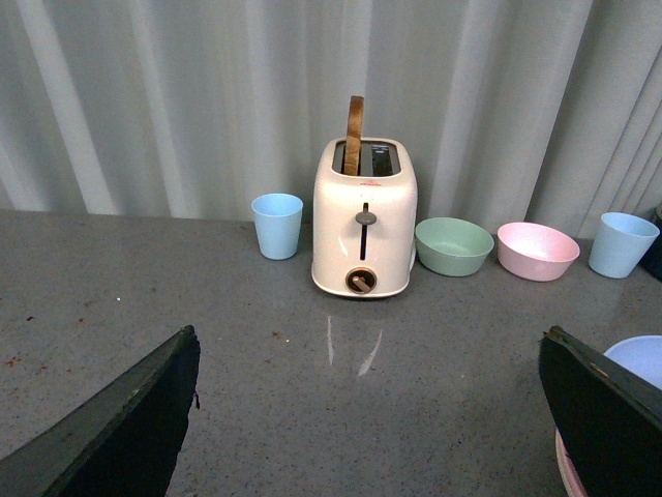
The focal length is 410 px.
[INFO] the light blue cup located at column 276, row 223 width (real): 6.5 cm
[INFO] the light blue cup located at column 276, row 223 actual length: 10.6 cm
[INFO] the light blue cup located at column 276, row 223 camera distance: 60.2 cm
